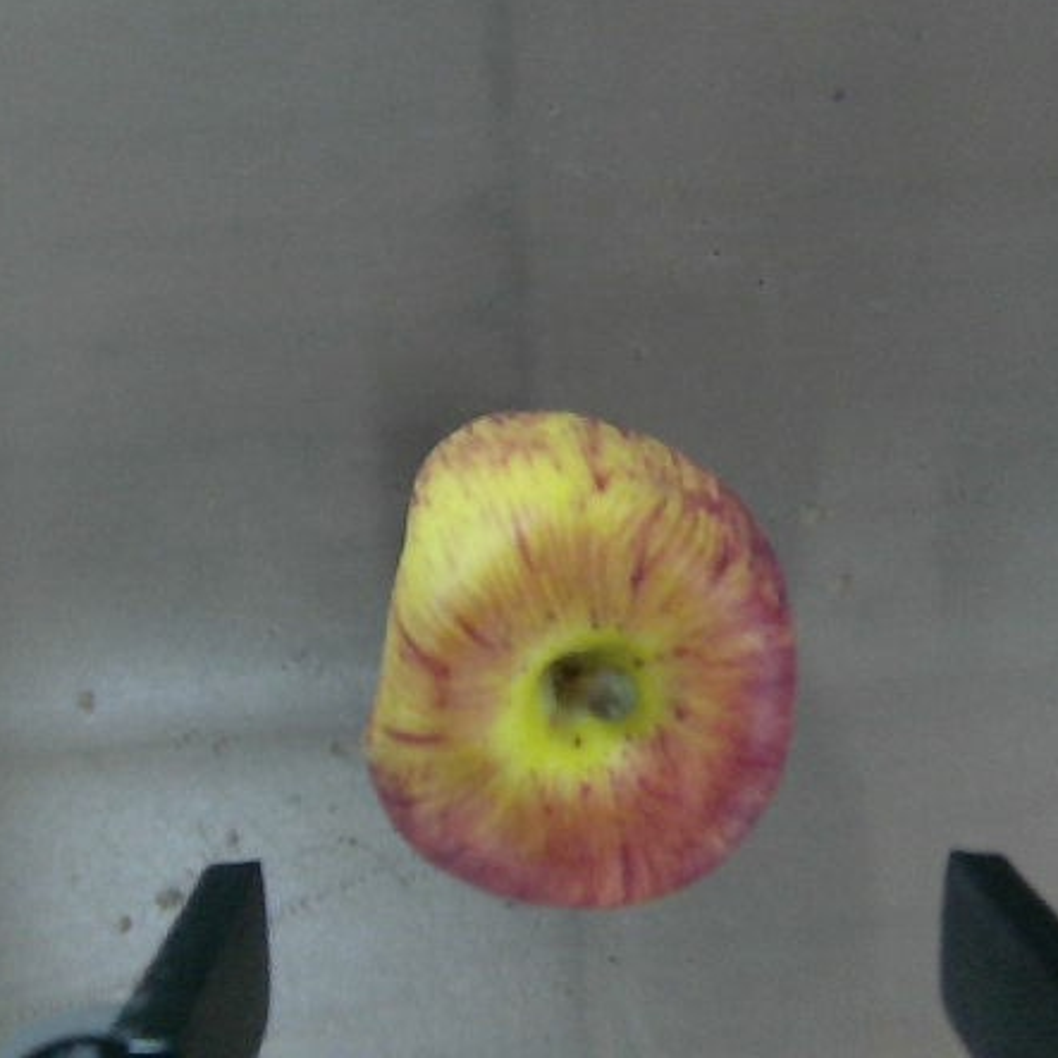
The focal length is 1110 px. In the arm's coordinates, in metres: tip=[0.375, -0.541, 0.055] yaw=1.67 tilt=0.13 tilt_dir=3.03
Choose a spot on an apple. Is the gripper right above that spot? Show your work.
Apple: pixel (583, 722)
Going straight down, the gripper lands at: (598, 887)
Offset right in the image ≈ -0.002 m
Offset up in the image ≈ 0.026 m
Image right, in the arm's axes = (cos(yaw), sin(yaw)) = (cos(1.67), sin(1.67)) = (-0.099, 0.995)
Image up, in the arm's axes = (-sin(yaw), cos(yaw)) = (-0.995, -0.099)
Move = offset right · image right + offset up · image up = -0.002 · (-0.099, 0.995) + 0.026 · (-0.995, -0.099) = (-0.026, -0.005) m
New position = tip + move = (0.375, -0.541) + (-0.026, -0.005) = (0.349, -0.546) m
Length of the move = √((-0.026)² + (-0.005)²) = 0.026 m
Lined up (within 0.02 m)? 0.026 ≥ 0.02, so no
